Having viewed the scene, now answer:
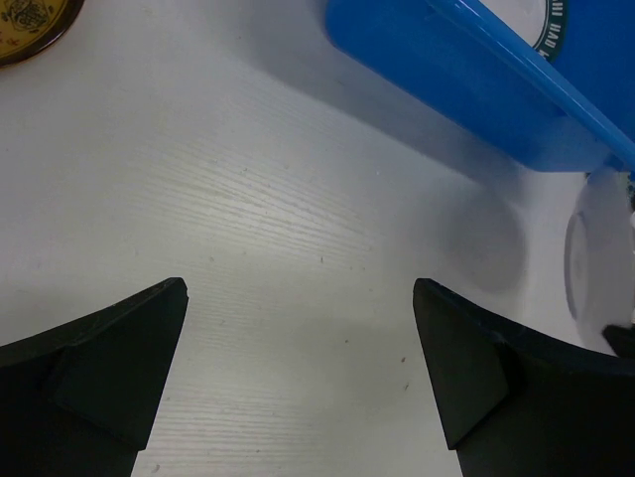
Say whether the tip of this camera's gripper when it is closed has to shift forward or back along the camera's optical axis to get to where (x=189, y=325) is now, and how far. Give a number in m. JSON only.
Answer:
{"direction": "forward", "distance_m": 0.109}

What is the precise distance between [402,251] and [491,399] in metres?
0.276

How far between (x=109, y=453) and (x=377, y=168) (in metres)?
0.293

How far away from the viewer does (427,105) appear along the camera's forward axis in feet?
1.218

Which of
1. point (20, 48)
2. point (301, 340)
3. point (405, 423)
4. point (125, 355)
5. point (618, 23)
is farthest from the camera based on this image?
point (618, 23)

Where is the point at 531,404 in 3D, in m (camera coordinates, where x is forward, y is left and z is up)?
(0.070, -0.039, -0.029)

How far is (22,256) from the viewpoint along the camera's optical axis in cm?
21.2

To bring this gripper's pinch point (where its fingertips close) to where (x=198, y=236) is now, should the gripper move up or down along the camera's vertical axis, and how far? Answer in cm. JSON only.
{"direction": "up", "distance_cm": 2.2}

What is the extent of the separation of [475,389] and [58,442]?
0.091 m

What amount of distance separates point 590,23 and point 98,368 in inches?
24.04

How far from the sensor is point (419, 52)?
0.279 metres

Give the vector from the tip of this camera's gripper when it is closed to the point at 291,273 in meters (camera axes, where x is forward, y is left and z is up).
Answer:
(0.149, 0.016, -0.006)

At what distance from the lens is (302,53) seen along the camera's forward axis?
30.3 centimetres

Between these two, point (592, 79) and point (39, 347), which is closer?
point (39, 347)

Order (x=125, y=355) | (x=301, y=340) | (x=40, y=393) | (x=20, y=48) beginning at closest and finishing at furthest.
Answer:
(x=40, y=393) < (x=125, y=355) < (x=20, y=48) < (x=301, y=340)

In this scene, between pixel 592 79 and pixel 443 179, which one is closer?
pixel 443 179

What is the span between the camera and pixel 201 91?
0.263 metres

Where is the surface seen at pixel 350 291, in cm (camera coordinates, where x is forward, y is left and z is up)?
(32.7, -2.6, -4.0)

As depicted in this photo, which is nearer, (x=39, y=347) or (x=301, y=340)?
(x=39, y=347)

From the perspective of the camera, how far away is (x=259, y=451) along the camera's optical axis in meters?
0.284

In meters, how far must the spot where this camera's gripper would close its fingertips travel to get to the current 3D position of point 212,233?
0.138

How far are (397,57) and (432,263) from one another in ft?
0.618

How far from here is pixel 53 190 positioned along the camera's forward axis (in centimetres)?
21.9

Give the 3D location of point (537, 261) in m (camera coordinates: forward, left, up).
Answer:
(0.474, -0.267, -0.022)

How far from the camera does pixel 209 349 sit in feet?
0.871

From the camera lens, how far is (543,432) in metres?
0.067

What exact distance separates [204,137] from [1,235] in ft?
0.421
